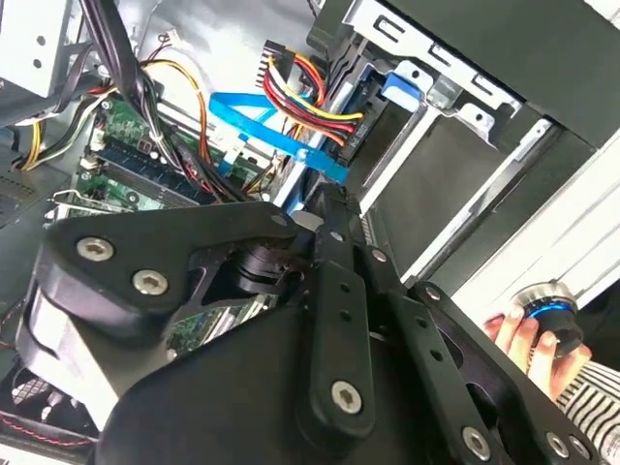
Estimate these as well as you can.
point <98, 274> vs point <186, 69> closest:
point <98, 274>
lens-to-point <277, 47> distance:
181 mm
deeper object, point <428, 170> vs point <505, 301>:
point <505, 301>
